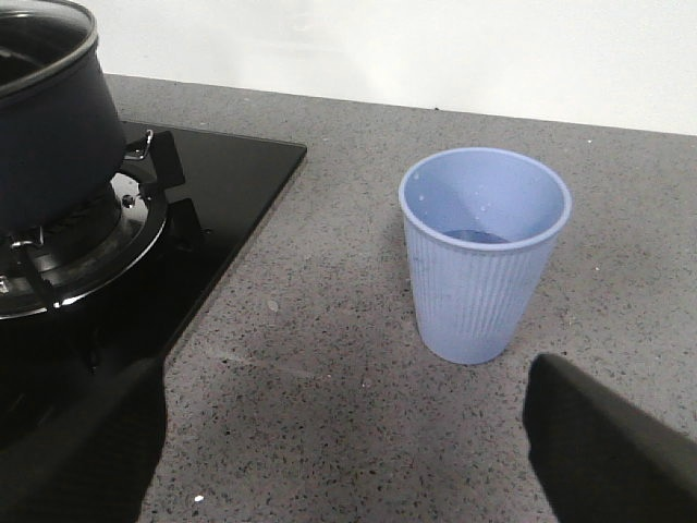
Is the surface at (94, 215) nearer to the point the photo was taken from than the surface at (663, 95)?
[A] Yes
[B] No
-> A
If you stretched a string from the surface at (94, 215) straight to the surface at (413, 135), how long would it be?
[A] 28.1 centimeters
[B] 8.5 centimeters
[C] 18.9 centimeters
[D] 12.7 centimeters
-> A
From the camera's point of view, is the surface at (413, 135) or the surface at (486, 347) farther away?
[A] the surface at (486, 347)
[B] the surface at (413, 135)
-> B
Which one is farther, camera-wise: the surface at (602, 214) or the surface at (109, 162)?
[A] the surface at (602, 214)
[B] the surface at (109, 162)
-> A
In this picture, how far from the camera is the surface at (3, 381)?
[A] 14.4 centimeters
[B] 6.6 centimeters
[C] 31.6 centimeters
-> C
what's the real distance the surface at (602, 214) to the surface at (109, 162)
[A] 54.3 centimeters
[B] 35.7 centimeters
-> B
